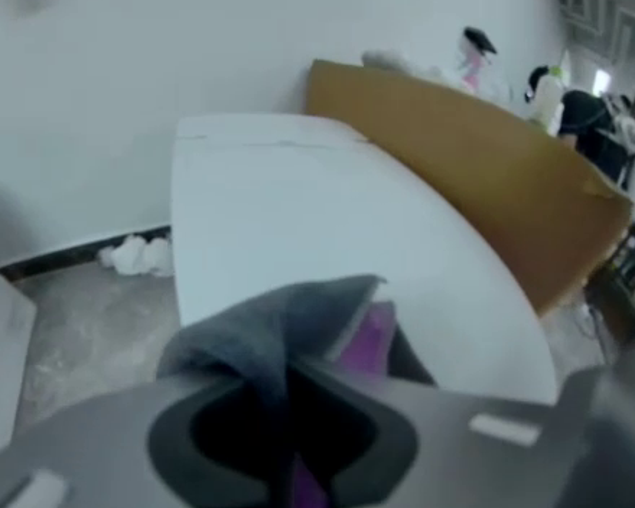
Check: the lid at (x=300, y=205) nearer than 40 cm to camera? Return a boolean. true
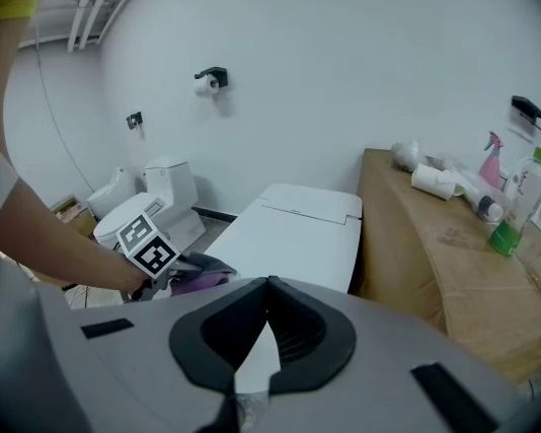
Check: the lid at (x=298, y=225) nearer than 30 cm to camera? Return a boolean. false
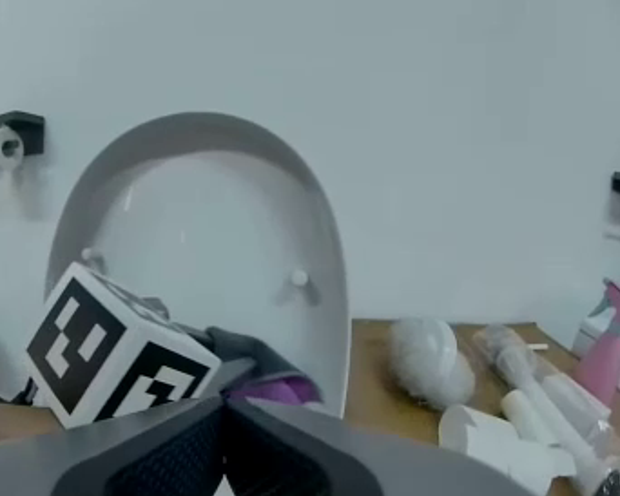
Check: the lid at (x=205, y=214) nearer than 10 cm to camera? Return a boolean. false
